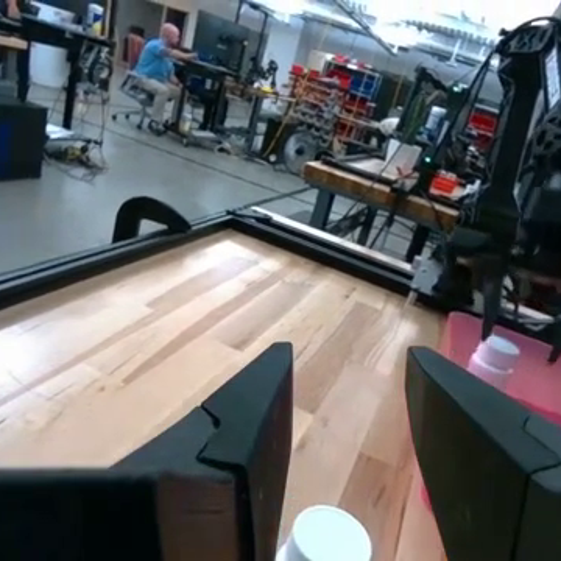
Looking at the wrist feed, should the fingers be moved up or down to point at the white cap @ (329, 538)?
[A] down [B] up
A
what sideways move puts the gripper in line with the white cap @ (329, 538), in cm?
0.2 centimeters left
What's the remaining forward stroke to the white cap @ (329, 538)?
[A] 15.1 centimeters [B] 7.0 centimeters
B
